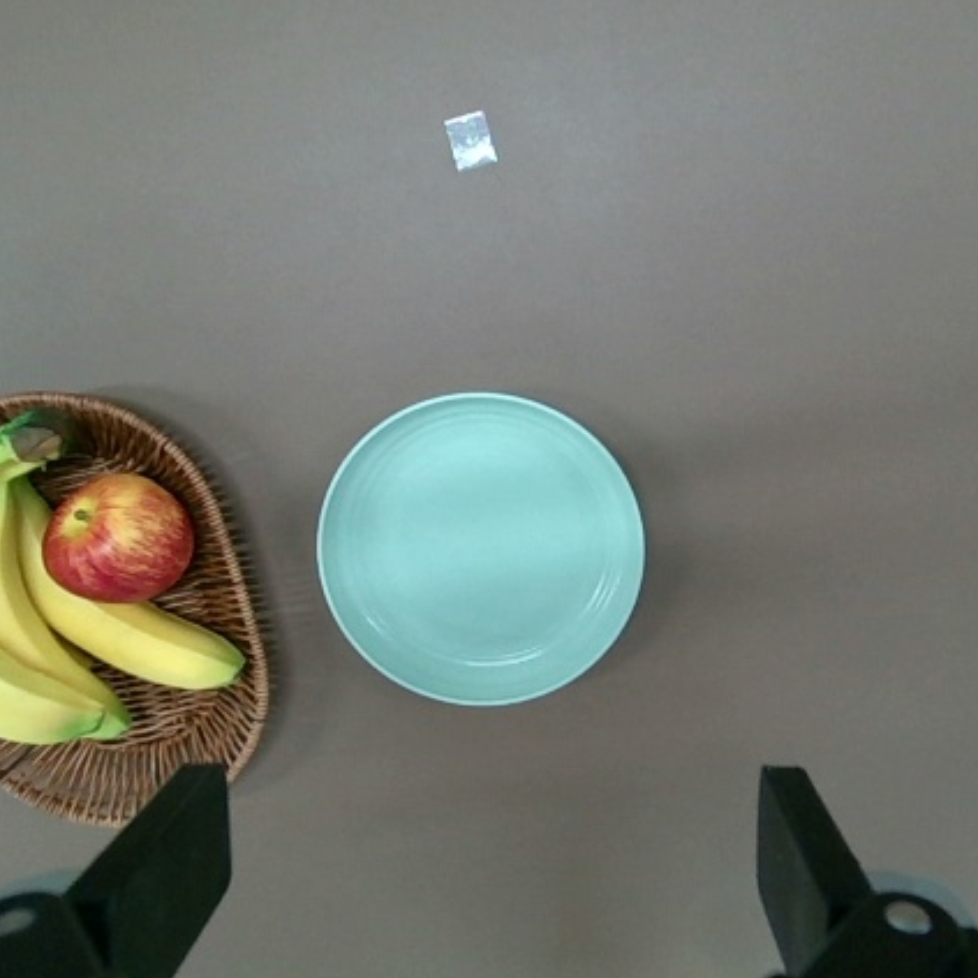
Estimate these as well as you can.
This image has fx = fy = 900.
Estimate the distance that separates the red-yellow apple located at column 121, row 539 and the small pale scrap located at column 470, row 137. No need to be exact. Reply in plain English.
approx 299 millimetres
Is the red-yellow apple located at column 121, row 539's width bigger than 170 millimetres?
No.
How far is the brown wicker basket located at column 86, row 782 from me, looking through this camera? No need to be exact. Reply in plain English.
That's 568 millimetres.
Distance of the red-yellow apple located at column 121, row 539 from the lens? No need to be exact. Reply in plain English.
487 millimetres.
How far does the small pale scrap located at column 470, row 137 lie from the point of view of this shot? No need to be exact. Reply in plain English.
About 520 millimetres.
